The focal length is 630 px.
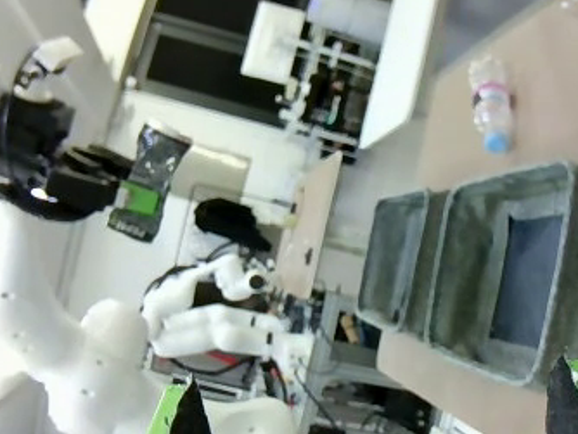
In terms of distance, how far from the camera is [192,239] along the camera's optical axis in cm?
581.6

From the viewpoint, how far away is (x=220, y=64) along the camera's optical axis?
5822 mm

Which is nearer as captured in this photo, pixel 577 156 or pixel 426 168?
pixel 577 156

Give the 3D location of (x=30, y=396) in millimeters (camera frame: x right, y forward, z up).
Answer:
(-2197, 4887, -1487)

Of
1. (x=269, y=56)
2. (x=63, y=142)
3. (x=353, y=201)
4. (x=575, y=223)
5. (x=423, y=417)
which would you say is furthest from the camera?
(x=269, y=56)

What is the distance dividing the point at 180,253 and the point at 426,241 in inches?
198.75

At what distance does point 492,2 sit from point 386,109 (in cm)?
158.2

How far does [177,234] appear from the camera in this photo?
5.778 metres

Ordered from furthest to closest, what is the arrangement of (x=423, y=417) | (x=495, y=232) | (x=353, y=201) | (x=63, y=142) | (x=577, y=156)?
1. (x=353, y=201)
2. (x=423, y=417)
3. (x=495, y=232)
4. (x=577, y=156)
5. (x=63, y=142)

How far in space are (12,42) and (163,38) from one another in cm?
263.8

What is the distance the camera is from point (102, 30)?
5.532m

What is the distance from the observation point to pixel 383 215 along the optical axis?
3.820ft

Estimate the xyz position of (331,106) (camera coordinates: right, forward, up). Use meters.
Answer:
(0.338, 5.129, 0.907)

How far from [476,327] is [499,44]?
47.8cm

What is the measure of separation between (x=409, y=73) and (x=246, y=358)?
1.313 metres

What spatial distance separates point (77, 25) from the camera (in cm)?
426.8

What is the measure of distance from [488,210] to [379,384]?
1.881 m

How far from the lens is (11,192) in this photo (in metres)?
0.570

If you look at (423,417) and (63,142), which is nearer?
(63,142)

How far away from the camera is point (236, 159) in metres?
5.899

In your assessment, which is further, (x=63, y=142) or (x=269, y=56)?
(x=269, y=56)

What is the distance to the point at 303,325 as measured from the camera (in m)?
2.683

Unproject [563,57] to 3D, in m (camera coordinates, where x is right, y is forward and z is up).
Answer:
(0.347, 0.741, 0.206)
